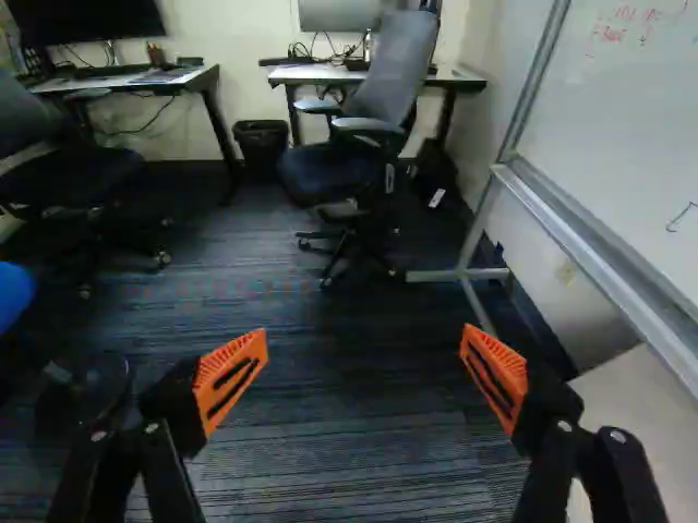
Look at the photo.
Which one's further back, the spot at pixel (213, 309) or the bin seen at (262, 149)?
The bin seen at (262, 149)
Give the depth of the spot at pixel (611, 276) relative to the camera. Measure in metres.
About 0.5 m
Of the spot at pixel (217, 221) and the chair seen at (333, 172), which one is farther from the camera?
The spot at pixel (217, 221)
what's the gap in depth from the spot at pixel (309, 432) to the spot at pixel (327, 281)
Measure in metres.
About 0.4 m
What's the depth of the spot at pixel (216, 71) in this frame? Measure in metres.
About 1.7 m
